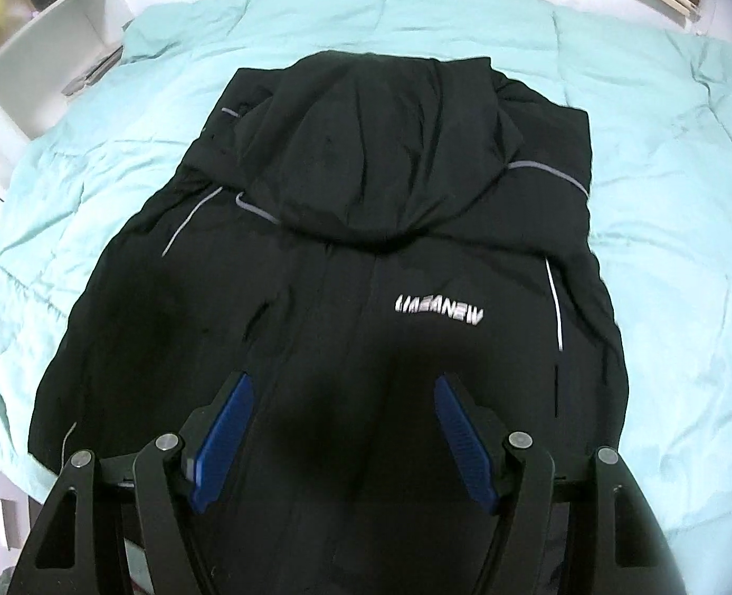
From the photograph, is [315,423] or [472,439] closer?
[472,439]

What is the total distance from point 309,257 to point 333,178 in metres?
0.069

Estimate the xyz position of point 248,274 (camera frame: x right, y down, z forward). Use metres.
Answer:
(-0.095, -0.018, 0.253)

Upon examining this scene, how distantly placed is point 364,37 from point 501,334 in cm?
53.6

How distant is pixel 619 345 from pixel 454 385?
212 mm

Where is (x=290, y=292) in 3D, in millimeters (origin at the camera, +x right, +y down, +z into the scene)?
(-58, -4, 246)

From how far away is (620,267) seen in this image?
0.864ft

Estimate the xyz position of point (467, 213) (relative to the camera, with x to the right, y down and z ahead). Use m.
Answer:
(0.091, -0.074, 0.275)

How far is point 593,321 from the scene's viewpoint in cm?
22.2

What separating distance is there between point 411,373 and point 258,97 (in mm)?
373

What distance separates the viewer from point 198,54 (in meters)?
0.481

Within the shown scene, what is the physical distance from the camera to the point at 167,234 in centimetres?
26.7

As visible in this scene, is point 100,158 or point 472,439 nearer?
point 472,439

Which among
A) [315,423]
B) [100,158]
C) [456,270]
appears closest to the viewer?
[315,423]

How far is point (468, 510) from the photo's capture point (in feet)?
0.536

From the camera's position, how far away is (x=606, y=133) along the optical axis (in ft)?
1.064

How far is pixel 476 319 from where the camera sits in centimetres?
23.3

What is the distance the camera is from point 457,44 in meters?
0.417

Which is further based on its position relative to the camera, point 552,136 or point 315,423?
point 552,136

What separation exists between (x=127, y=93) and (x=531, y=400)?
87.1cm

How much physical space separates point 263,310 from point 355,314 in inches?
2.76

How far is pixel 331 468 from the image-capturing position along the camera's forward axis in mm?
187

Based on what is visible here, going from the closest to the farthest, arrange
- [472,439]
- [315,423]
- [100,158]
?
[472,439], [315,423], [100,158]
